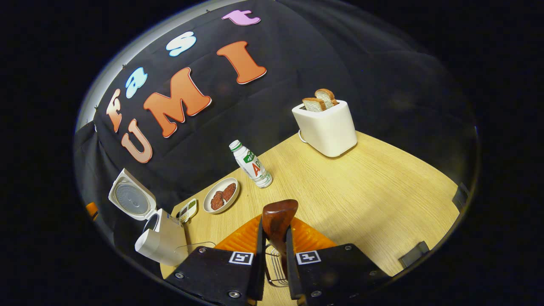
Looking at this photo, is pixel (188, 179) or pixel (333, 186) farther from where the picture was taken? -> pixel (188, 179)
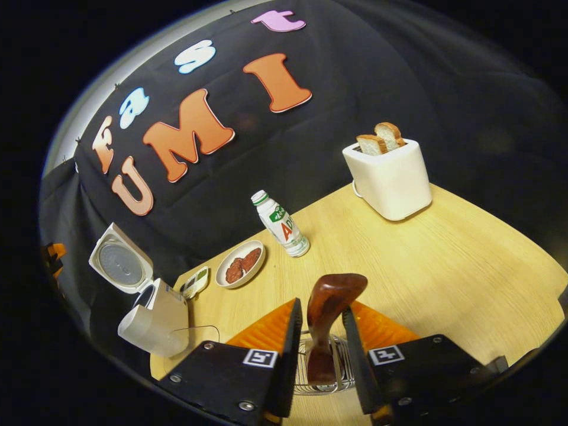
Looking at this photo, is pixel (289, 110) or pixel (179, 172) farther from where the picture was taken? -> pixel (179, 172)
